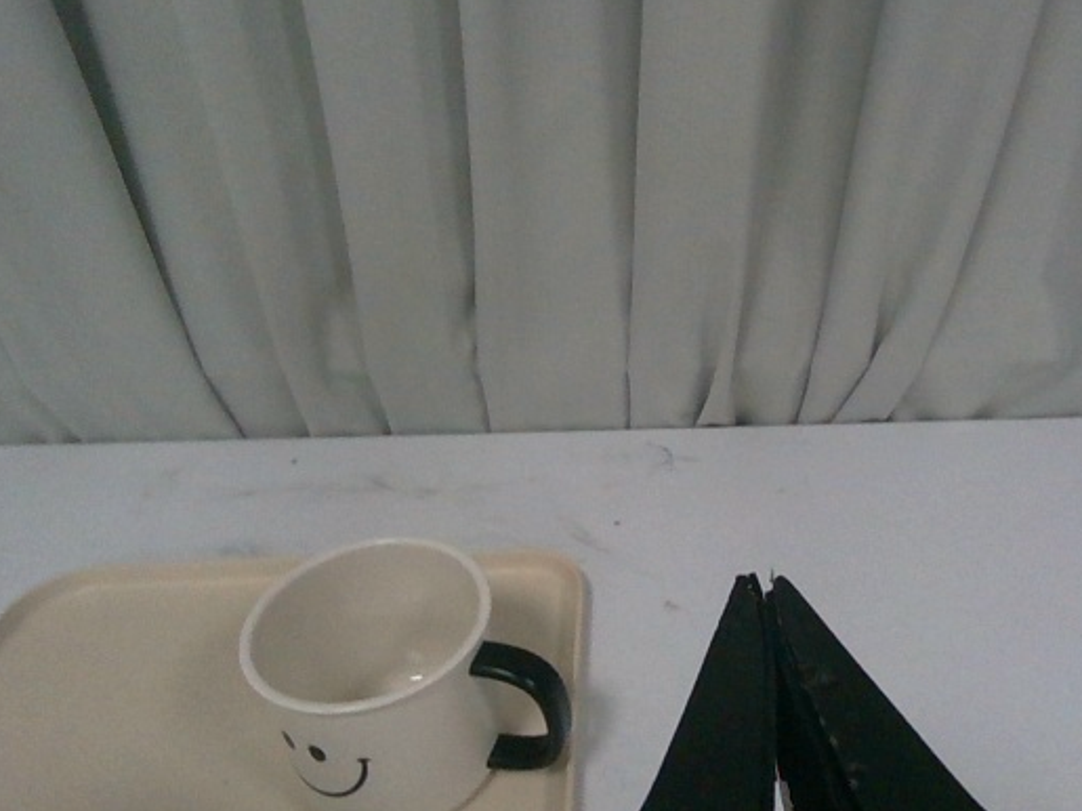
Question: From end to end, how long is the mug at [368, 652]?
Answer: 11.7 cm

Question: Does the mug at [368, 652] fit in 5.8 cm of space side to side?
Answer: Nope

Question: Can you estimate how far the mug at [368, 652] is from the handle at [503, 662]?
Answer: 10.0 cm

